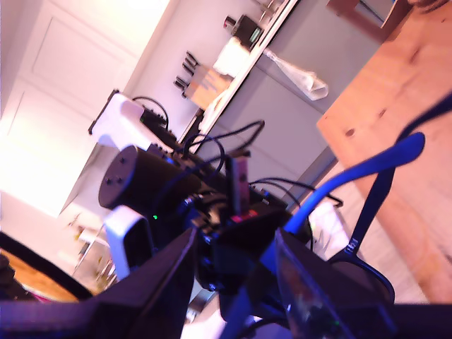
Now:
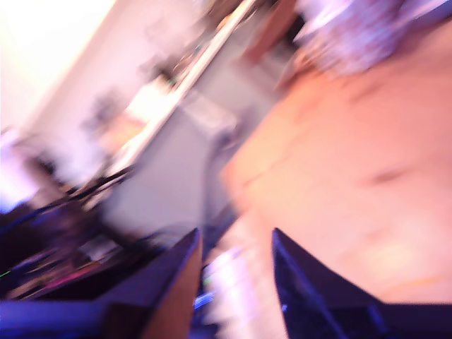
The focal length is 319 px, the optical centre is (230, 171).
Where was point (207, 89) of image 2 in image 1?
[299, 34]
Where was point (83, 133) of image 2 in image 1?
[179, 89]
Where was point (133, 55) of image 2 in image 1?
[221, 6]
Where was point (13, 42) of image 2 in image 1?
[113, 5]
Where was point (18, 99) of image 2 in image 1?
[122, 60]
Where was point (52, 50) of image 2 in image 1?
[147, 10]
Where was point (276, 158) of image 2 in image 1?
[386, 103]
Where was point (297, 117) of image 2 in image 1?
[413, 55]
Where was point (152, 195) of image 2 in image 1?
hidden
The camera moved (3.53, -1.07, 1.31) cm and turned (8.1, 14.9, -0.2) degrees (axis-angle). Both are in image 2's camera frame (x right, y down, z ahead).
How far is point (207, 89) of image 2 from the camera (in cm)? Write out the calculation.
Match in image 1: (299, 34)
Lens distortion: small
With the camera's turn undone = (299, 34) rotated by (-8.1, -14.9, 0.2) degrees = (214, 87)
Disparity in x = 214 − 207 = 7 px, too small to triangulate
Estimated depth ≈ 203.2 cm
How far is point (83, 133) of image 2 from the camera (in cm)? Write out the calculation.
Match in image 1: (179, 89)
Lens distortion: small
With the camera's turn undone = (179, 89) rotated by (-8.1, -14.9, 0.2) degrees = (91, 131)
Disparity in x = 91 − 83 = 8 px, too small to triangulate
Estimated depth ≈ 254.8 cm
